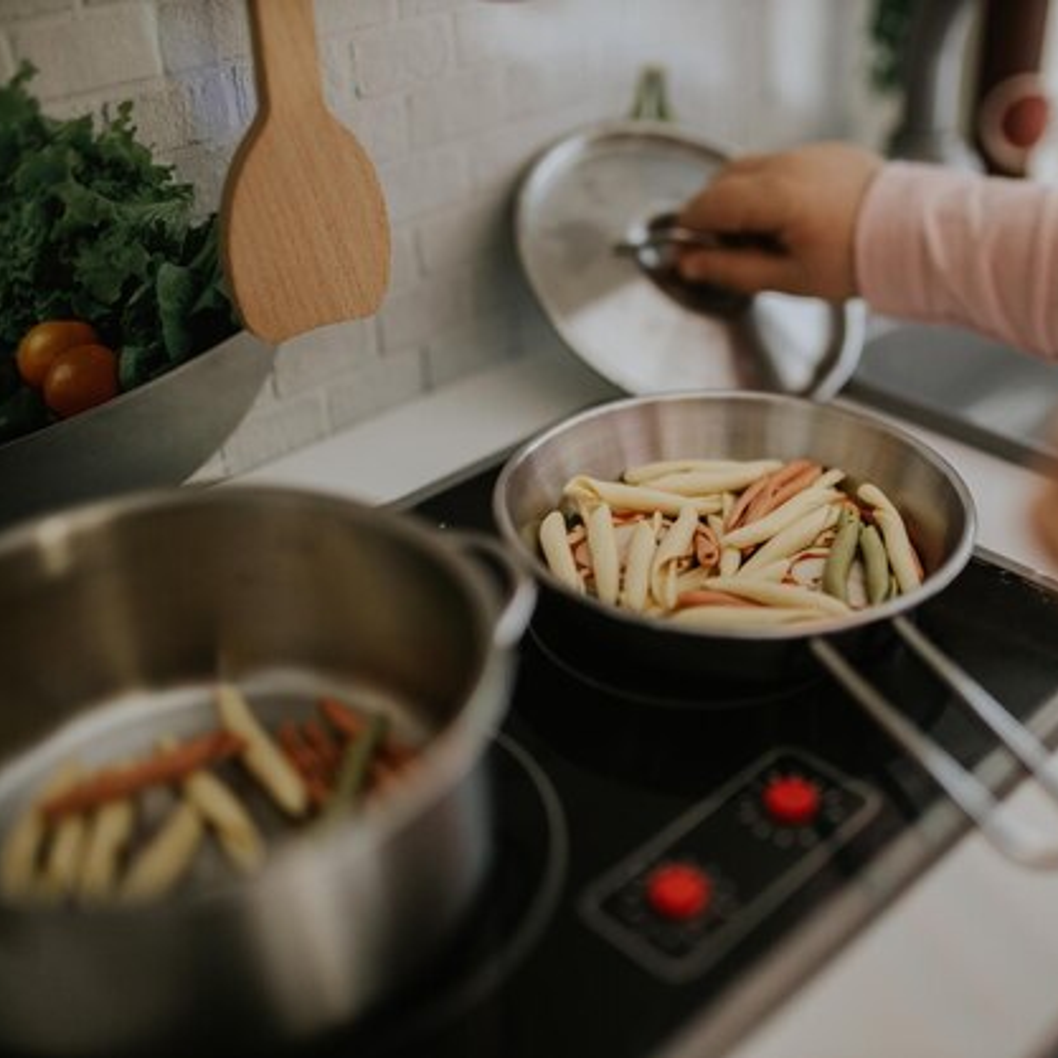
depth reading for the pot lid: 58.6 cm
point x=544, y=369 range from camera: 61.4 cm
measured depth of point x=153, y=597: 42.2 cm
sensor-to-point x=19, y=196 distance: 45.5 cm
